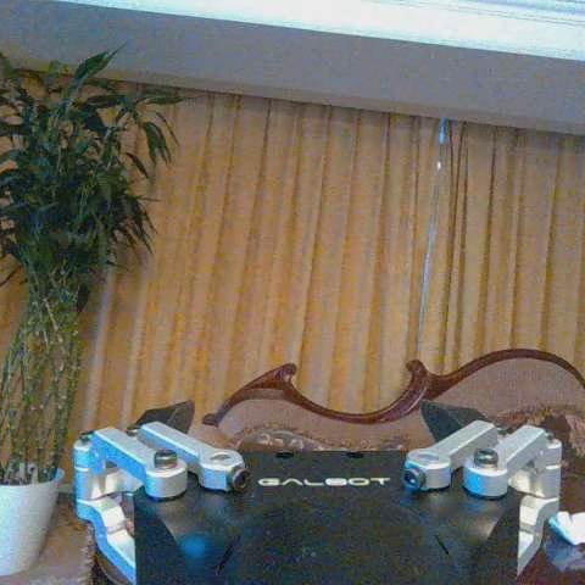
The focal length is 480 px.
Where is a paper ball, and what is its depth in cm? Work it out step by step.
Position in the image: (581, 528)
Endpoints: (579, 545), (581, 511)
Size in the image = √((581 − 579)² + (545 − 511)²) = 34 px
Physical size ≈ 4.0 cm
Distance = focal length × physical size / size in the image = 480 × 4.0 / 34 = 56.5 cm
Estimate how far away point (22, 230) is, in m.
1.849
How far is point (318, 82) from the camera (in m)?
2.402
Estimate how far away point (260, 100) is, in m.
2.705
